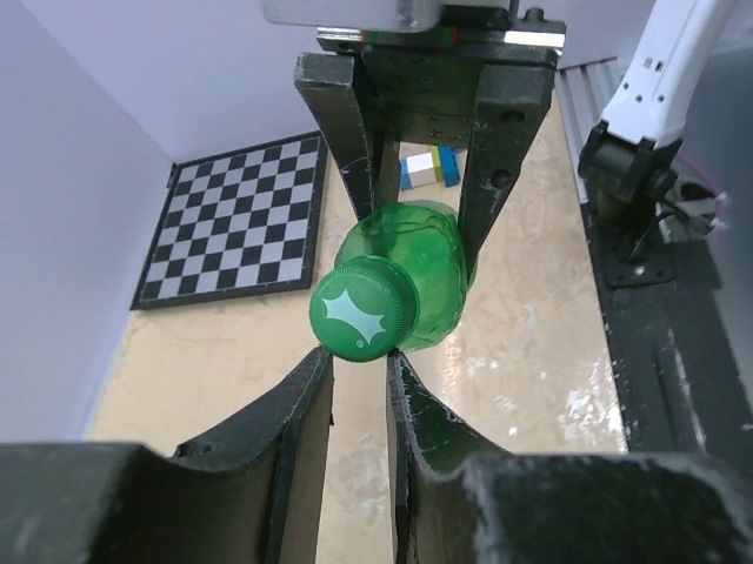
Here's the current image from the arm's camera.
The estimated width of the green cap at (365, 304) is three centimetres.
